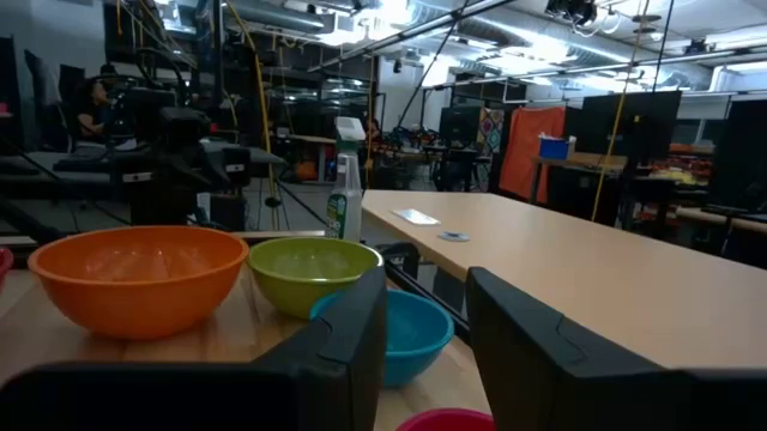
1. In the camera image, which side of the gripper is the orange bowl located at (150,295) on: left or right?
left
2. Answer right or left: where is the blue bowl located at (420,323) relative to the orange bowl located at (150,295) in the photo?
right
3. If the gripper were moved 400 mm forward, would its fingertips stop short of the orange bowl located at (150,295)?
no
4. Will the fingertips stop short of the blue bowl located at (420,323) if the gripper is pushed forward 100 mm?
yes
